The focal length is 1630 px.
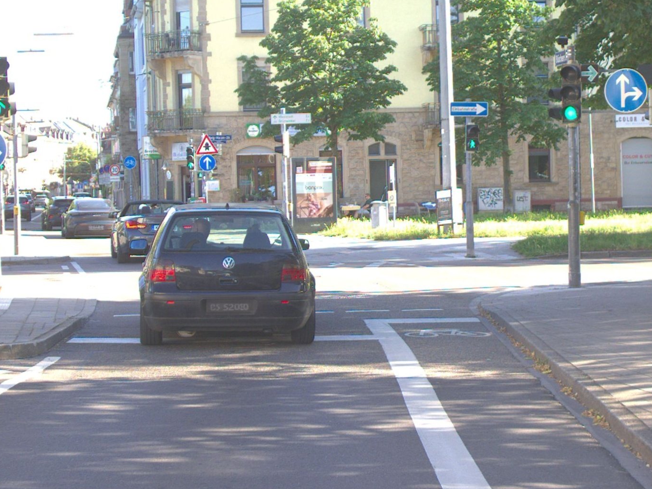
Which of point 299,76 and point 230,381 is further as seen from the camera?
point 299,76

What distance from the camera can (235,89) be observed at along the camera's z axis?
73.8 m

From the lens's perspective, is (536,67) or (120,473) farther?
(536,67)

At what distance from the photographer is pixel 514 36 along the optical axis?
61228mm

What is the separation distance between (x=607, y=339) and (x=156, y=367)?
4209 millimetres

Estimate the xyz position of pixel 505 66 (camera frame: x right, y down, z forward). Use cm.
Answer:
(672, -663, 6126)

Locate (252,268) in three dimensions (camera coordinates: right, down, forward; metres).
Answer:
(-0.68, 0.22, 14.97)

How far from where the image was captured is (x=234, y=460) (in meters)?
9.25

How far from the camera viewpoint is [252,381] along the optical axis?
12851 mm

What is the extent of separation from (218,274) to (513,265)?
14.8m

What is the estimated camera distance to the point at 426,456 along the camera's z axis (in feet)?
31.7

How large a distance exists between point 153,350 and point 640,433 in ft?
21.5

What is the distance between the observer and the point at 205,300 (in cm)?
1485

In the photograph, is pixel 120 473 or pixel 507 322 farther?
pixel 507 322

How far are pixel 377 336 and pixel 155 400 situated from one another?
5.32 m

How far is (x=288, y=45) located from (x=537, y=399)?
4958 centimetres

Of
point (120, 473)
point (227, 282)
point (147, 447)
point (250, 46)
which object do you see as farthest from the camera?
point (250, 46)

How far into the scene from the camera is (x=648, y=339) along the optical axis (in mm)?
14944

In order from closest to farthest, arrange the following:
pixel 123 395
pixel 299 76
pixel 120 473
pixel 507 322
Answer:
pixel 120 473, pixel 123 395, pixel 507 322, pixel 299 76

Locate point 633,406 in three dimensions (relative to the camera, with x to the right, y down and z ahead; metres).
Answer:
(2.04, 1.07, 10.84)

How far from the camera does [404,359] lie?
14561 millimetres

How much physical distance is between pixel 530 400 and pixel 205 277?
4.00 metres

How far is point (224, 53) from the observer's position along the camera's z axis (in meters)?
73.7
